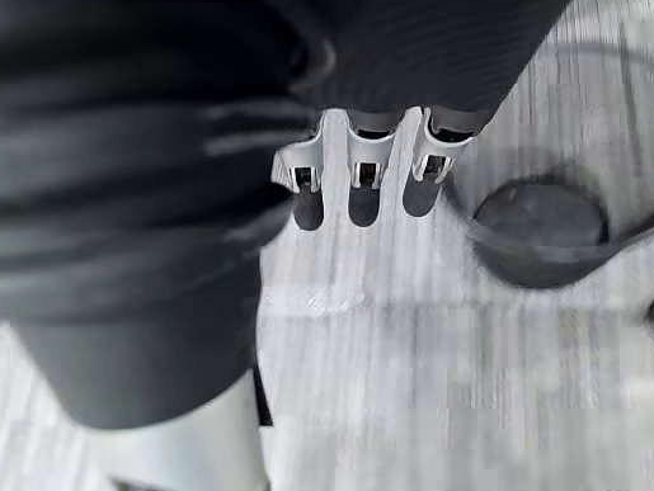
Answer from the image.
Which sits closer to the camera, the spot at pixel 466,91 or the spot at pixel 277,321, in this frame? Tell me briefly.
That's the spot at pixel 466,91.
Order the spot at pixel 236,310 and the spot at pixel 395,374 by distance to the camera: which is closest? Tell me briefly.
The spot at pixel 236,310 is the nearer one.
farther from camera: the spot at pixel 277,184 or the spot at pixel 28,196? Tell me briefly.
The spot at pixel 277,184 is further away.
